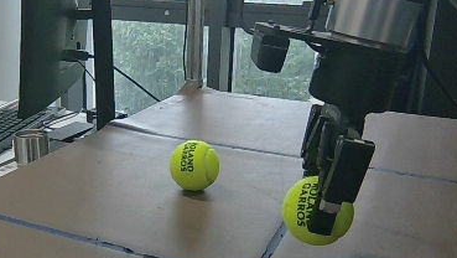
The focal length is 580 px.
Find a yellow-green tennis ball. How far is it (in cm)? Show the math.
Location: (193, 160)
Edges: (195, 140), (195, 190)
Size in pixels = 190 − 140 = 50 px
True size ≈ 6.8 cm
Depth = focal length × true size / size in pixels = 580 × 6.8 / 50 = 78.9 cm
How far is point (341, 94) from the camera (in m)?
0.493
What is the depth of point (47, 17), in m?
1.105
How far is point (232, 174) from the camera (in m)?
0.865
